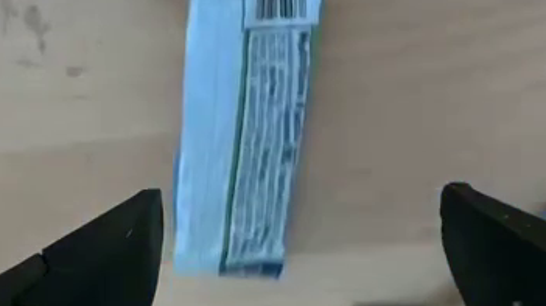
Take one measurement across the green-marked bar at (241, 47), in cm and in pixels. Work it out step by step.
Real span ≈ 3.3 cm
Endpoints: (185, 38), (313, 59)
Span in pixels = √((313 - 185)² + (59 - 38)²) = 130 px
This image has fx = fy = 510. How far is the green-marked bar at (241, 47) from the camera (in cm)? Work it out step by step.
Distance = focal length × real span / span in pixels = 510 × 3.3 / 130 = 12.9 cm
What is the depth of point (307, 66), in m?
0.130
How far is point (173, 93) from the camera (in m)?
0.156
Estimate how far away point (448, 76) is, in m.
0.145
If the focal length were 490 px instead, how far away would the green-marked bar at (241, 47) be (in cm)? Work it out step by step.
Distance = focal length × real span / span in pixels = 490 × 3.3 / 130 = 12.4 cm
